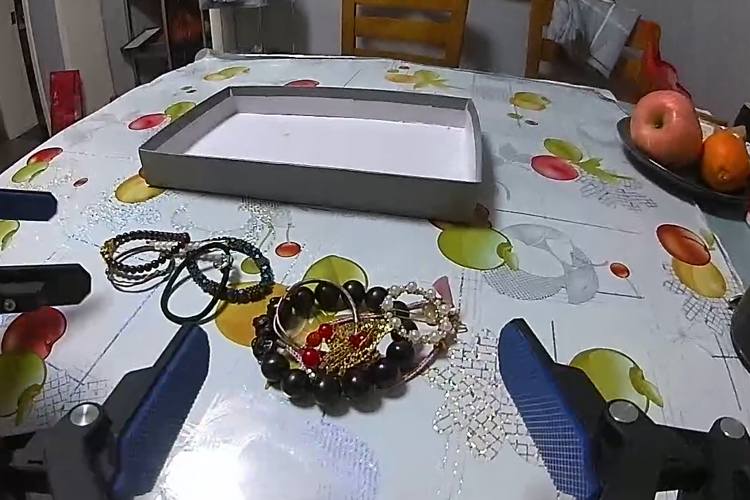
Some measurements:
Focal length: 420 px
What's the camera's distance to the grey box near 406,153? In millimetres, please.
408 mm
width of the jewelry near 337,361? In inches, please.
4.0 in
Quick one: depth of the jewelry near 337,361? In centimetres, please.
19.5 cm
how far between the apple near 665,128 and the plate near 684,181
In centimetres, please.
5.9 cm
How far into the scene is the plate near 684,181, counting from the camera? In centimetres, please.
33.2 cm
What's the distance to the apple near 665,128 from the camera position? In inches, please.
13.5 in
